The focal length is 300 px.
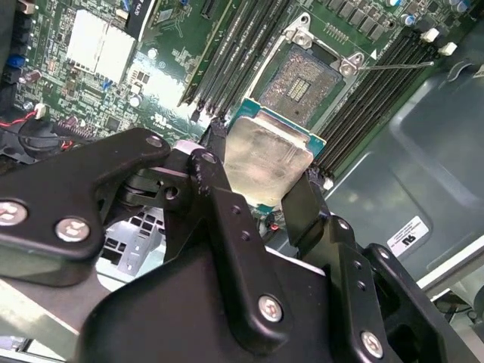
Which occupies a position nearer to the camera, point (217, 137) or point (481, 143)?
point (217, 137)

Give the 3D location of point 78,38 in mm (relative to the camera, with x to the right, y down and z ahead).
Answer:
(-127, -111, 232)

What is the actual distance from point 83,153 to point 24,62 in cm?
23.6

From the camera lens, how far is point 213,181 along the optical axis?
99 millimetres

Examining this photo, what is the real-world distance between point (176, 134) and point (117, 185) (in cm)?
20.6

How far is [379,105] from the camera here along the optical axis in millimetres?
269

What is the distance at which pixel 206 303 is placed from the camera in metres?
0.064

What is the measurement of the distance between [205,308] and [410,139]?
247 millimetres

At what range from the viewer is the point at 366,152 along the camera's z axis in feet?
0.950

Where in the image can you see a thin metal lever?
(394, 66)

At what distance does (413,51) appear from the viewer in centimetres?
24.2

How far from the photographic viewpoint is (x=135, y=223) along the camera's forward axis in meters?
0.327

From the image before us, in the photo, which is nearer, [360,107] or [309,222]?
[309,222]

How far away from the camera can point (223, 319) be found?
6.2cm

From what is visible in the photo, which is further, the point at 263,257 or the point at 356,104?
the point at 356,104

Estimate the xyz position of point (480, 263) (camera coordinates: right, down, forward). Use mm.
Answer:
(135, 47, 166)

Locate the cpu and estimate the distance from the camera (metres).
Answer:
(266, 155), 0.142 metres

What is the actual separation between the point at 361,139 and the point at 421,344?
0.228 m

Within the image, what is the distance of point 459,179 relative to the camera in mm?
194
